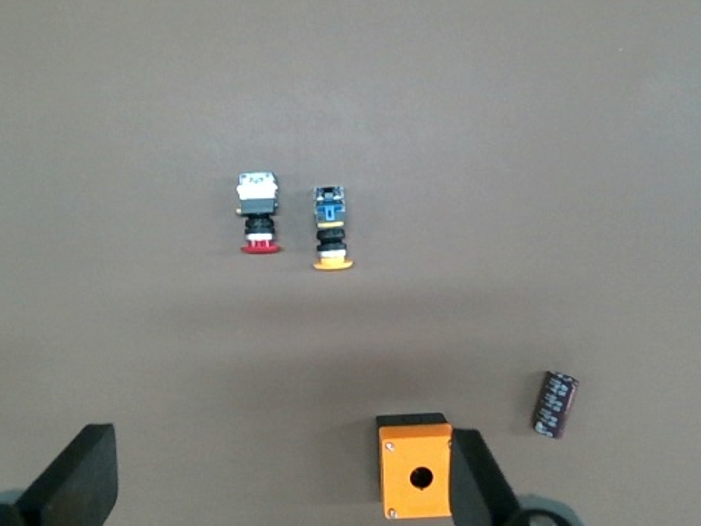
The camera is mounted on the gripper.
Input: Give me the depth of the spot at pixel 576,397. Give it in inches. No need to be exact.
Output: Roughly 24in from the viewpoint.
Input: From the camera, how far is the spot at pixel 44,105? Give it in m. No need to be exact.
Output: Its depth is about 0.55m.
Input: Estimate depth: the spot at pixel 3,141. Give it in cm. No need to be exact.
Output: That's 55cm.
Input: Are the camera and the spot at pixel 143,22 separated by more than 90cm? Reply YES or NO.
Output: NO
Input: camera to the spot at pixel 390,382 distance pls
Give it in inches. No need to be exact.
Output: Approximately 24in.
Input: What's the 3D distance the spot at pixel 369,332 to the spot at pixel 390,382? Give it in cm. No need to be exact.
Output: The distance is about 6cm.
